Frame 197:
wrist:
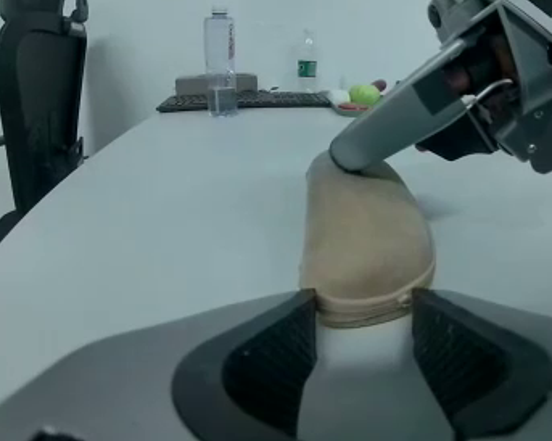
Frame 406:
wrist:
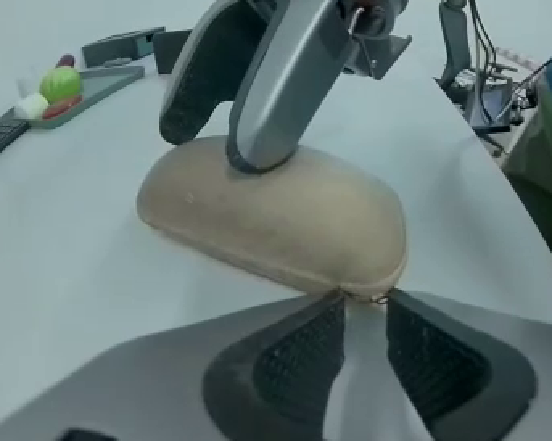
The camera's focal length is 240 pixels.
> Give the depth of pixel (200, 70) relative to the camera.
5 inches.
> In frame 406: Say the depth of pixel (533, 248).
5 inches.
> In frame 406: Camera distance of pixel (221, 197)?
5 inches.
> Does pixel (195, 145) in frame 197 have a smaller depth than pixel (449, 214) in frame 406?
No.
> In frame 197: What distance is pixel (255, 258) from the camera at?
7 inches.
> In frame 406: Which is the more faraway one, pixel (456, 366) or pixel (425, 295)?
Pixel (425, 295).
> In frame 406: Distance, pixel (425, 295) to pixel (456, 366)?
3 inches.
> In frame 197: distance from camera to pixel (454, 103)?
3 inches.
